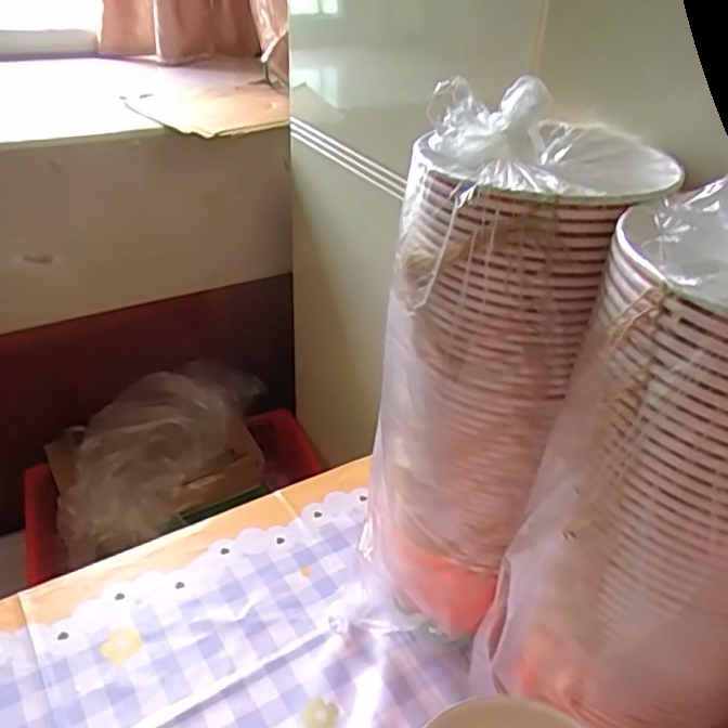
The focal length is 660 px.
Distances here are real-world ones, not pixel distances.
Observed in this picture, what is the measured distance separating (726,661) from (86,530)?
758mm

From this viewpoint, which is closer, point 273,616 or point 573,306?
point 573,306

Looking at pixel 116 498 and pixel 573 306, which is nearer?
pixel 573 306

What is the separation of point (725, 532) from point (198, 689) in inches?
17.99

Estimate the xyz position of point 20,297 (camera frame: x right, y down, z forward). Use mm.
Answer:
(-514, -100, 983)

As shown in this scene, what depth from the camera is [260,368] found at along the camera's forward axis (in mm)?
1219

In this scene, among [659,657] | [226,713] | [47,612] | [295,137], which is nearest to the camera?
[659,657]

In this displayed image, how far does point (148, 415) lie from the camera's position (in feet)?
3.30

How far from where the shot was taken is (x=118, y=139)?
3.077ft

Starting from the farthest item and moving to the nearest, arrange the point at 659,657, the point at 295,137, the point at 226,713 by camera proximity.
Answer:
the point at 295,137, the point at 226,713, the point at 659,657

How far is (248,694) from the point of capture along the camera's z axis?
57.0cm

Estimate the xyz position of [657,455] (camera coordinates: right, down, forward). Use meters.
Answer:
(0.139, 0.044, 0.313)

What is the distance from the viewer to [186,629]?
2.029 feet

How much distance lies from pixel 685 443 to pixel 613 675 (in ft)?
0.54

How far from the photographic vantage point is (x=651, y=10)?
565 millimetres

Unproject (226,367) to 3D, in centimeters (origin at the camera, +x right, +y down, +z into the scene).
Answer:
(-24.8, 0.7, 119.1)

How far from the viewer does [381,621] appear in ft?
2.05

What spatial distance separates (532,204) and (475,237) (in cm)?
3.8

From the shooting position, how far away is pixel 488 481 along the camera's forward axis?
1.611 ft

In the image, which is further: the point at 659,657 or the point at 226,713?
the point at 226,713

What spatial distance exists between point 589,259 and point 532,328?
0.178 ft

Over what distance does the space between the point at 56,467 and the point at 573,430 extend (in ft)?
3.13

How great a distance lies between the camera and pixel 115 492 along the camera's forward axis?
93.0 cm
